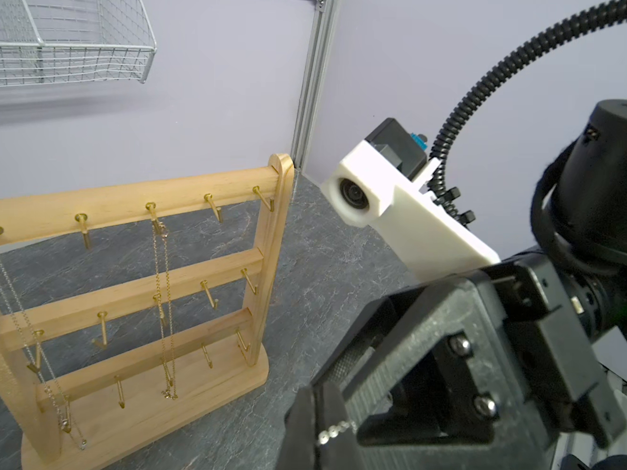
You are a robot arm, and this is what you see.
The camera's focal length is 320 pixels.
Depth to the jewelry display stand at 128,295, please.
~0.260 m.
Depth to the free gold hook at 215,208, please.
~0.234 m.
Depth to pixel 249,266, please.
~0.320 m.
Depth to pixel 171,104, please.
~0.588 m.
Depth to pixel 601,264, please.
~0.135 m.
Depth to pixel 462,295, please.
~0.115 m.
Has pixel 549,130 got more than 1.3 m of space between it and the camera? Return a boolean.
False
